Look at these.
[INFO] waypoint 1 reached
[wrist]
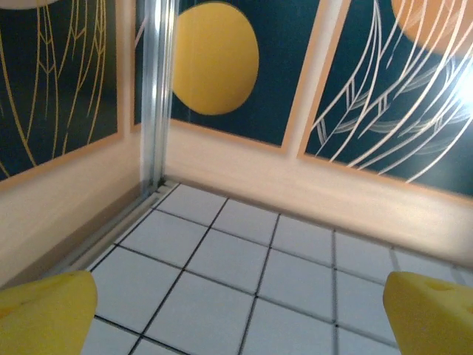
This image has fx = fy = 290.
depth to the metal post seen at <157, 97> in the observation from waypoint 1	51.1 cm.
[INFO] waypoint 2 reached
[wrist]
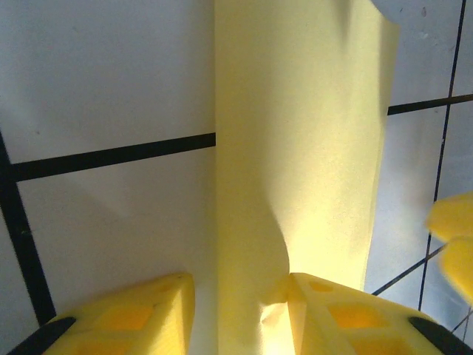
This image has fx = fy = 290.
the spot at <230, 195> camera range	9.1 cm.
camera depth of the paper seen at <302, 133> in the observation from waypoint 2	10.0 cm.
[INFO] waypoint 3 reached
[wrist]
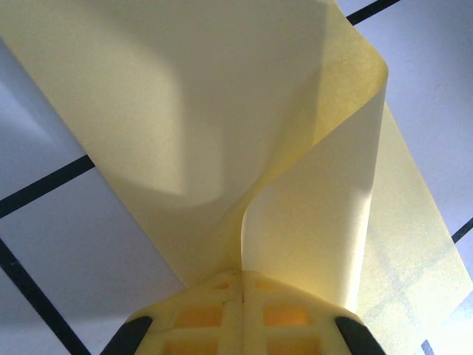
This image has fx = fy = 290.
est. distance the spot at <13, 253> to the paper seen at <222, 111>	7.0 cm.
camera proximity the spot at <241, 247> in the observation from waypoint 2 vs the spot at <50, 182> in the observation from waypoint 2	The spot at <50, 182> in the observation from waypoint 2.
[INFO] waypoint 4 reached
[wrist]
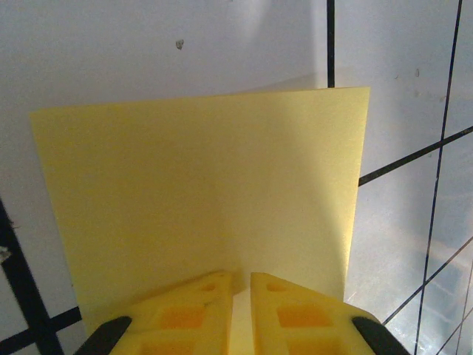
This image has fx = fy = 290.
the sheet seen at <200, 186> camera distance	7.9 cm.
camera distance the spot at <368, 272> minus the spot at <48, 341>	8.3 cm.
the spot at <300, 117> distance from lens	9.5 cm.
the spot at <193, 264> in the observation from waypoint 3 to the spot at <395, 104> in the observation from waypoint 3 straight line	9.6 cm.
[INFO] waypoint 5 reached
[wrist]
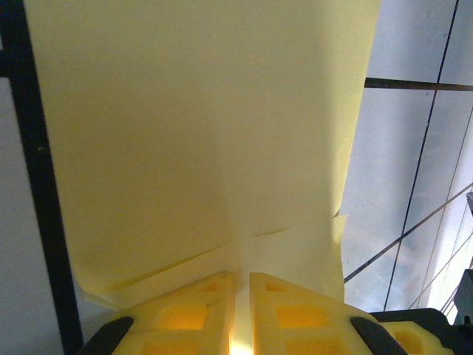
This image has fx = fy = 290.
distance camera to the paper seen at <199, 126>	7.1 cm.
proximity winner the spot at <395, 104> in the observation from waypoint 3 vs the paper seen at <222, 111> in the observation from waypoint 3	The paper seen at <222, 111> in the observation from waypoint 3.
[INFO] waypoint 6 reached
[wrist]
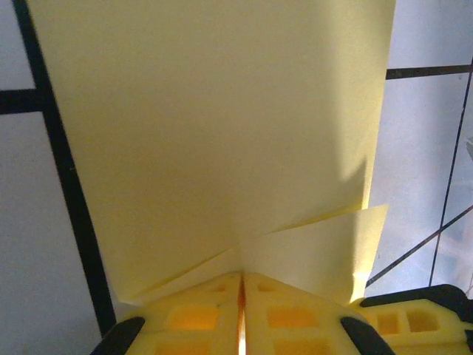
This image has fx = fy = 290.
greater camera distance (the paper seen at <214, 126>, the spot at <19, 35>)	The paper seen at <214, 126>.
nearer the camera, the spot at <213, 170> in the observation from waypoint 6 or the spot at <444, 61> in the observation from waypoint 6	The spot at <213, 170> in the observation from waypoint 6.
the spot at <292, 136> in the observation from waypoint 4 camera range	9.5 cm.
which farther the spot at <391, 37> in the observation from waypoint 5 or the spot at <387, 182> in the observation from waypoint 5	The spot at <387, 182> in the observation from waypoint 5.
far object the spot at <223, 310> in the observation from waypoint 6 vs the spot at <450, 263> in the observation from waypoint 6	The spot at <450, 263> in the observation from waypoint 6.
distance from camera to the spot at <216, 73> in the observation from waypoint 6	7.2 cm.
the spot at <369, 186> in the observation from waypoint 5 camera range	14.4 cm.
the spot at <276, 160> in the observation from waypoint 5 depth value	9.3 cm.
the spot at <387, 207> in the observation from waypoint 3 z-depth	11.3 cm.
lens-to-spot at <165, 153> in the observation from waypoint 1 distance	58.3 cm.
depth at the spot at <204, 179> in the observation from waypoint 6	7.7 cm.
